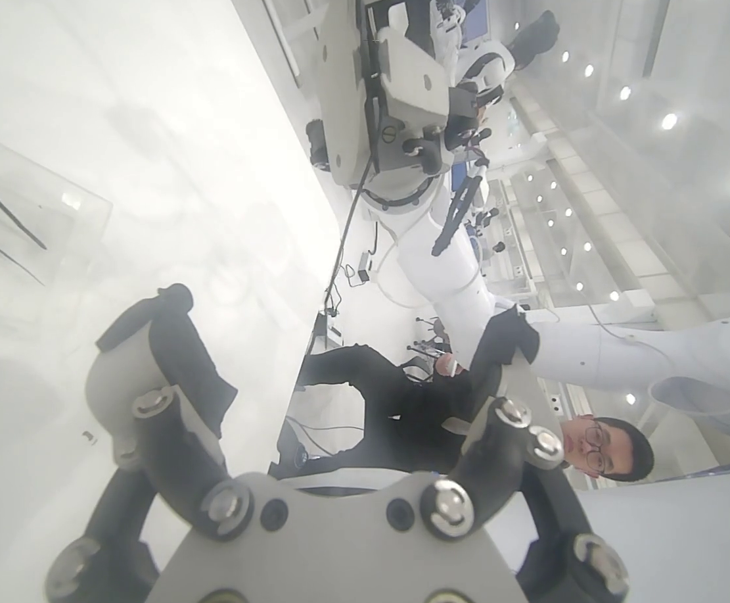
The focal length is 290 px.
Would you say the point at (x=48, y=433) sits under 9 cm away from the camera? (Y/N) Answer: N
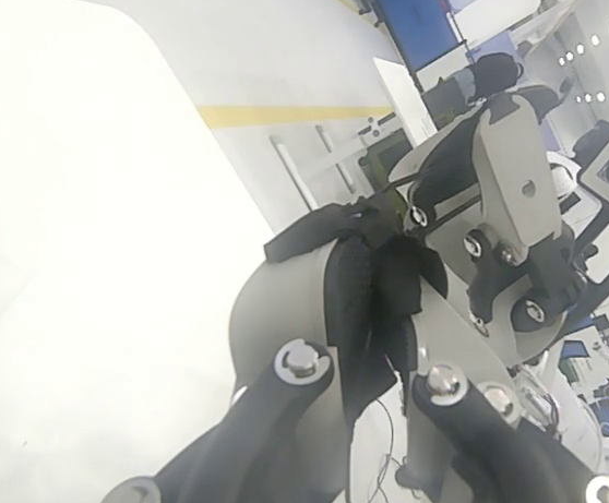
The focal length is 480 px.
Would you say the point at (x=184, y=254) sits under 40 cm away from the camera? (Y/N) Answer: N
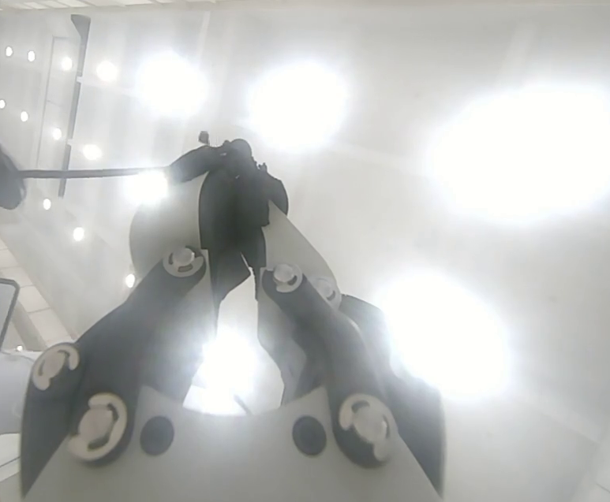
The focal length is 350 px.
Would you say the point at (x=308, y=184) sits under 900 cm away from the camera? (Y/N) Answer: Y
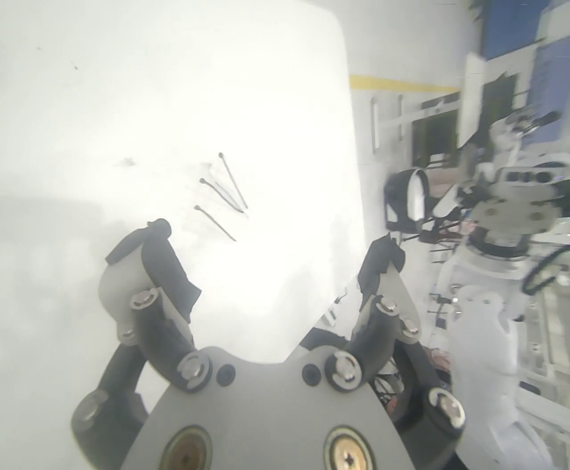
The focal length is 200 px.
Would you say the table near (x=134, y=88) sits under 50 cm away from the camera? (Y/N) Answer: Y
